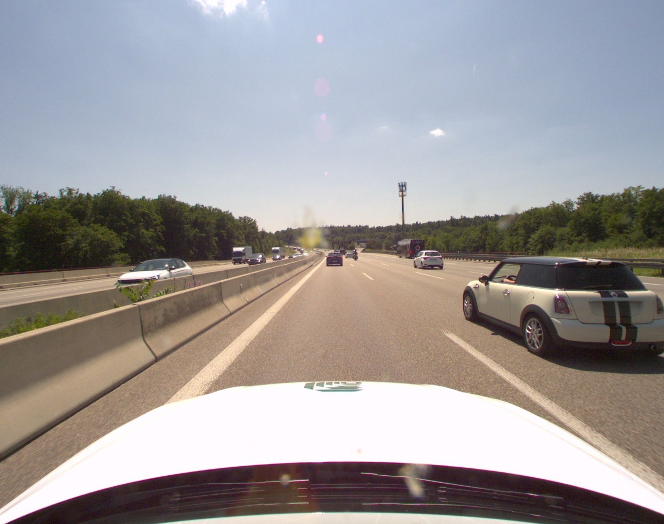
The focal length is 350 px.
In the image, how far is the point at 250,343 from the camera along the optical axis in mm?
5948

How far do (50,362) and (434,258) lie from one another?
25419mm

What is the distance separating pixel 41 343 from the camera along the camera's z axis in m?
3.22

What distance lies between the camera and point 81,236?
7195 centimetres

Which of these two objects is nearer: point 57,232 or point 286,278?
point 286,278

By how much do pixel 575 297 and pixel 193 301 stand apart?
20.1 ft

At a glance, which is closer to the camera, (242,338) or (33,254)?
(242,338)

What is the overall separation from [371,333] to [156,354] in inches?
137

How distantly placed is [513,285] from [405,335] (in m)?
1.95

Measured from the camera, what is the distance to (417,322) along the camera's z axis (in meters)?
7.37

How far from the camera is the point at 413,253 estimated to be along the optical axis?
60.7 m

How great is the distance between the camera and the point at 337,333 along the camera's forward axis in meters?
6.57

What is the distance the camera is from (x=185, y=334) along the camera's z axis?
5.89m

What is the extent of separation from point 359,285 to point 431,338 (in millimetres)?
9431

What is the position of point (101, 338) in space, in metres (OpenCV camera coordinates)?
(-2.64, 0.87, 4.06)

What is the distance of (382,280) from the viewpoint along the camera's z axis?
18.0m

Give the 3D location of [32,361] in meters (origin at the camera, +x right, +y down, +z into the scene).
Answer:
(-2.65, 0.87, 3.13)

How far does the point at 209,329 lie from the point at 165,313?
4.72 ft

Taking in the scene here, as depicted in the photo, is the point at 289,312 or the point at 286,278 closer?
the point at 289,312

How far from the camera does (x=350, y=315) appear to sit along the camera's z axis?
8.29 m

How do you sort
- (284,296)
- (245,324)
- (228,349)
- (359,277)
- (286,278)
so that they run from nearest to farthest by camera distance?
(228,349), (245,324), (284,296), (286,278), (359,277)

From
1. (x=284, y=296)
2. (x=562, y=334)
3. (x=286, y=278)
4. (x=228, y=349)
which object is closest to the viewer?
(x=562, y=334)

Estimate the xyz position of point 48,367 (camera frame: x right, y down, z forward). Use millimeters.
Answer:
(-2625, 966, 3280)
